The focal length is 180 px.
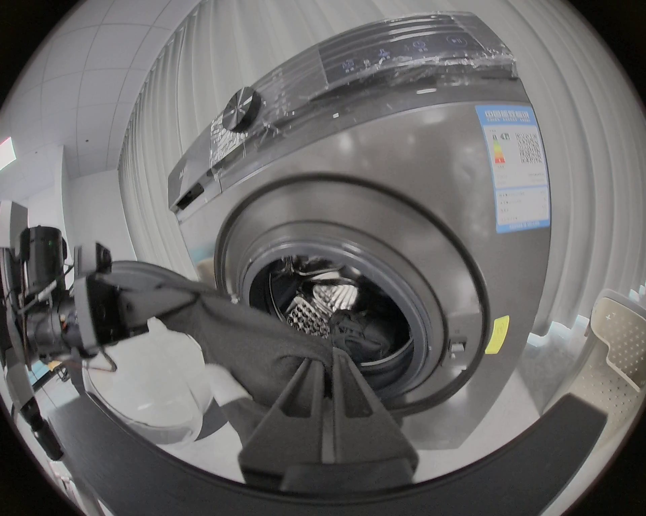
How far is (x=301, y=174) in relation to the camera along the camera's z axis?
0.171 meters

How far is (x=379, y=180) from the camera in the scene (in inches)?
5.72

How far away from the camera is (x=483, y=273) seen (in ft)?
0.429

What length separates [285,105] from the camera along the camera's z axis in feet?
0.462

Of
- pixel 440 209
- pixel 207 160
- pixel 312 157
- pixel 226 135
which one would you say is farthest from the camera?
pixel 207 160

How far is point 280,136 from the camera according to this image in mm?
161

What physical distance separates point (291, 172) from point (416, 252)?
0.153 m

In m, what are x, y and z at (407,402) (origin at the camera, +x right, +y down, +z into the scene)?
(0.147, 0.257, 0.232)

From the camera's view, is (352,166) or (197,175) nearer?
(352,166)

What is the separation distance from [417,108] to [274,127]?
14.1 cm

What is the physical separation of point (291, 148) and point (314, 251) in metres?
0.116

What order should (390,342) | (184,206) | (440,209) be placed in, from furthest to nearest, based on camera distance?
(390,342), (184,206), (440,209)

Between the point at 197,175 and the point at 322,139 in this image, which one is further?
the point at 197,175

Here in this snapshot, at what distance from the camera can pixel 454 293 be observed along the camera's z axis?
0.507ft

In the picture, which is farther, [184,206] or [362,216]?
[184,206]

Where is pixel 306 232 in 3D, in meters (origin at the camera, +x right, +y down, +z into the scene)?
(-0.020, -0.029, 0.204)

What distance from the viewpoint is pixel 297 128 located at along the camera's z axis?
151 millimetres

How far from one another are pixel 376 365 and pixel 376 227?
302 mm

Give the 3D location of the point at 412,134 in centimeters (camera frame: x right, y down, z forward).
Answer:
(7.4, -10.4, 11.8)

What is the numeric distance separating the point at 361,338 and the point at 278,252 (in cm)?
29.0

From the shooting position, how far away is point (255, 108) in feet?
0.497

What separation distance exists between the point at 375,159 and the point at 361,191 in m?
0.033

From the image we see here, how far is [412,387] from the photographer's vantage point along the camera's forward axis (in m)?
0.216
